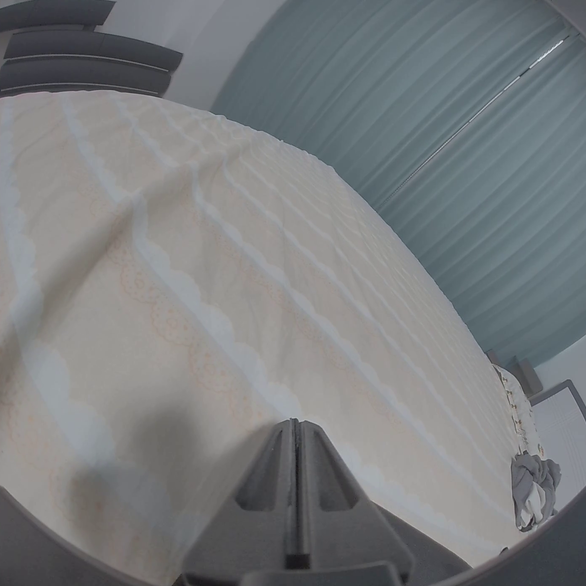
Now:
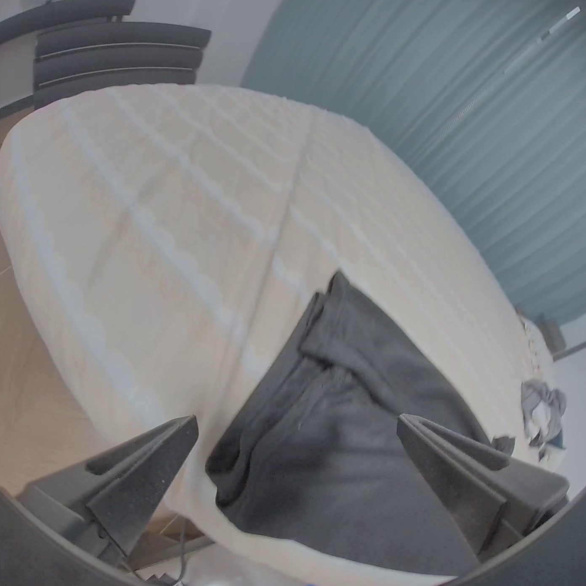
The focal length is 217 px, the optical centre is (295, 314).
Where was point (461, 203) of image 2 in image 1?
[430, 248]
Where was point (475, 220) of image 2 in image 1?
[444, 266]
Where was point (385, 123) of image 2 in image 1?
[351, 162]
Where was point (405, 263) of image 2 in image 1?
[378, 410]
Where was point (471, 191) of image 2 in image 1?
[441, 235]
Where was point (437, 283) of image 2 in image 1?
[427, 410]
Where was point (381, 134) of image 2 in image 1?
[347, 174]
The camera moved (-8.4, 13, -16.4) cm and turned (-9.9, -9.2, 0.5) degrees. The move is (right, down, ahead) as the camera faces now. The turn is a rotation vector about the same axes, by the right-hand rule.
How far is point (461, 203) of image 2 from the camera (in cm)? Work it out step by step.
In image 1: (430, 248)
Lens distortion: too large to triangulate
Estimated depth ≈ 112.5 cm
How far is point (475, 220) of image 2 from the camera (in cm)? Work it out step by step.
In image 1: (444, 266)
Lens distortion: too large to triangulate
Estimated depth ≈ 113.1 cm
